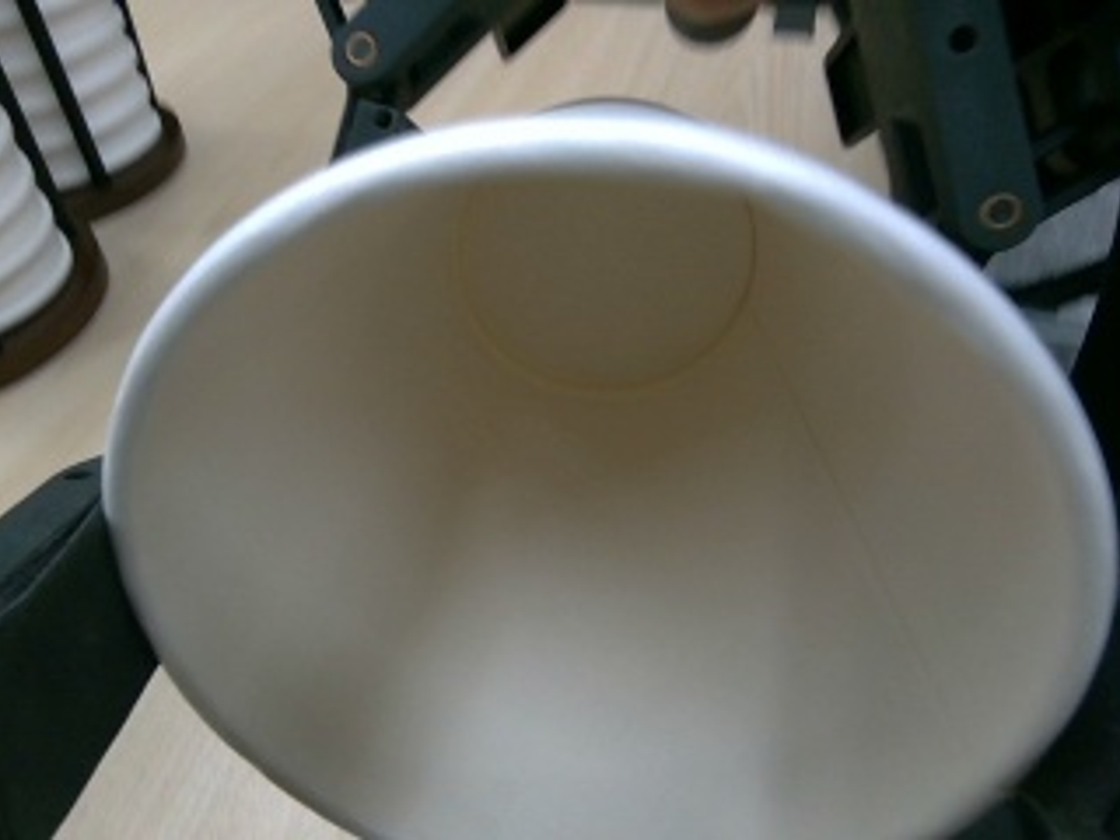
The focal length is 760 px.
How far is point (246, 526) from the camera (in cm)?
7.8
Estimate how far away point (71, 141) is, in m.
0.297
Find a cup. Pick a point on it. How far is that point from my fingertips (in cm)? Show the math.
Where the fingertips would meet: pixel (519, 470), depth ≈ 11.4 cm
Cup: pixel (607, 495), depth ≈ 9.7 cm
Forward = object depth - fingertip depth = 9.7 - 11.4 = -1.7 cm
Right of the fingertips ≈ 1.0 cm
Down from the fingertips ≈ 0.2 cm
Distance = sqrt(forward^2 + right^2 + down^2) = sqrt((-1.7)^2 + 1.0^2 + 0.2^2) = 2.0 cm
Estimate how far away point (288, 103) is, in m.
0.377
